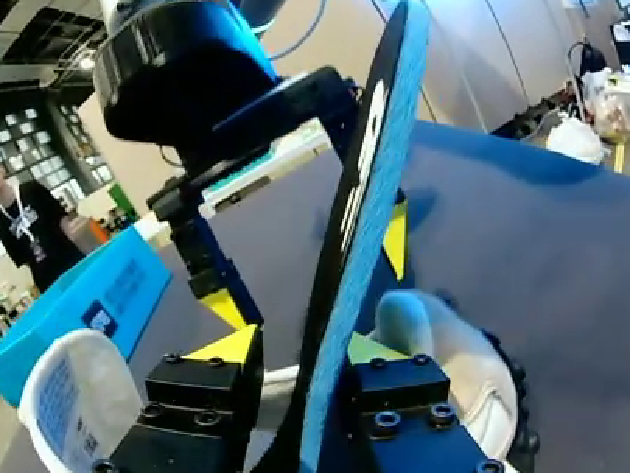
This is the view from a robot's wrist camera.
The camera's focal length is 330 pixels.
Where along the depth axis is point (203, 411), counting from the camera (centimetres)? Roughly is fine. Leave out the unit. 7
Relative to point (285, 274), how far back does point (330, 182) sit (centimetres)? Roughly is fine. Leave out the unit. 22
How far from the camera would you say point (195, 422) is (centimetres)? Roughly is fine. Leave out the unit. 7
